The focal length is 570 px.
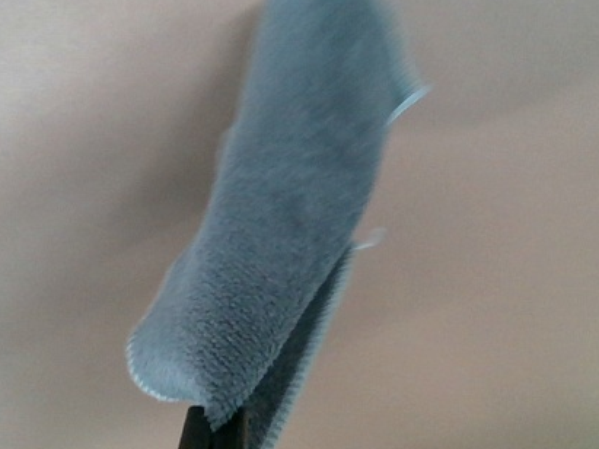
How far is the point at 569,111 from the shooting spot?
1.252 feet

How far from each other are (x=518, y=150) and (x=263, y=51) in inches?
9.90

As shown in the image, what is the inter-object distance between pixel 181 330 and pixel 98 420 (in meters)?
0.46

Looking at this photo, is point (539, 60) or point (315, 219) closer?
point (315, 219)

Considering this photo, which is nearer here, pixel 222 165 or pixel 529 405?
pixel 222 165

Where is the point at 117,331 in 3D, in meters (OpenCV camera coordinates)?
(-0.161, 0.095, 0.486)

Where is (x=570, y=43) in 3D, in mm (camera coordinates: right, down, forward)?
(167, -112, 361)

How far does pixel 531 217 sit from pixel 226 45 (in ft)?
0.81

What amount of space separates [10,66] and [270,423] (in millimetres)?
335

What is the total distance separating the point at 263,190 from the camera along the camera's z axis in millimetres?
171

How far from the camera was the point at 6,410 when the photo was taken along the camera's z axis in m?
0.54

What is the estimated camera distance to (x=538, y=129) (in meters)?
0.39

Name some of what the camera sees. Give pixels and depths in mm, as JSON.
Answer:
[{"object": "towel", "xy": [282, 254], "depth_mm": 165}]

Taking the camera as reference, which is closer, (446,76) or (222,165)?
(222,165)

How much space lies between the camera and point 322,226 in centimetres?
17.7

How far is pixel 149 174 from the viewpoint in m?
0.41

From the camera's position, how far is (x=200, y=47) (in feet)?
1.21

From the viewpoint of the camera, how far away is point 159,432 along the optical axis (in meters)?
0.54
